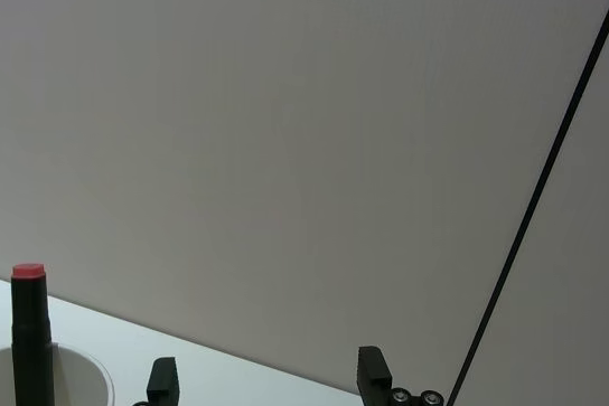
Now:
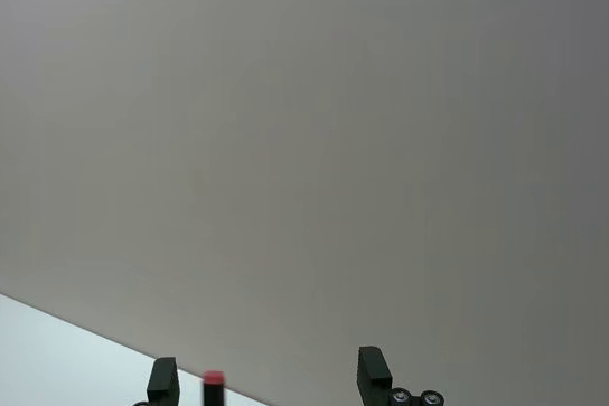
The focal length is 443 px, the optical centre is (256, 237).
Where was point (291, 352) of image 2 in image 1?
[148, 258]
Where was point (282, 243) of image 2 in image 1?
[137, 124]
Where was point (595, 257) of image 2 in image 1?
[472, 140]
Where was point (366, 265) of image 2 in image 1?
[235, 151]
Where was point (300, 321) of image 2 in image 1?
[159, 221]
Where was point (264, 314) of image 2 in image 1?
[117, 214]
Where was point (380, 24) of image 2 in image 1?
out of view
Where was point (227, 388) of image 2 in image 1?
[76, 304]
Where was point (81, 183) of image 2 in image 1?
out of view
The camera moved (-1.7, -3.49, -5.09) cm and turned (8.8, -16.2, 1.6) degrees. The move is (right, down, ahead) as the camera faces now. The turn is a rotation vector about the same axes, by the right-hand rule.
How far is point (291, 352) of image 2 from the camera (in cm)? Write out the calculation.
Same point in image 1: (148, 258)
Lens distortion: small
Corrected for the turn = (148, 258) rotated by (-8.8, 16.2, -1.6) degrees = (276, 327)
Shift in y = 327 - 352 = -25 px
Pixels from centre = 327 - 237 = 90 px
Depth = (focal length · move down - pixels from centre · move ahead) / shift = (443 · (-3.49) - 90 · (-5.09)) / (-25) = (-1546.07 - (-458.1)) / (-25) = -1087.97 / (-25) = 43.5 cm
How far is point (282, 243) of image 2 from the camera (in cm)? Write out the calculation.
Same point in image 1: (137, 124)
Lens distortion: small
Corrected for the turn = (137, 124) rotated by (-8.8, 16.2, -1.6) degrees = (265, 199)
Shift in y = 199 - 243 = -44 px
Pixels from centre = 199 - 237 = -38 px
Depth = (focal length · move down - pixels from centre · move ahead) / shift = (443 · (-3.49) - (-38) · (-5.09)) / (-44) = (-1546.07 - 193.42) / (-44) = -1739.49 / (-44) = 39.5 cm
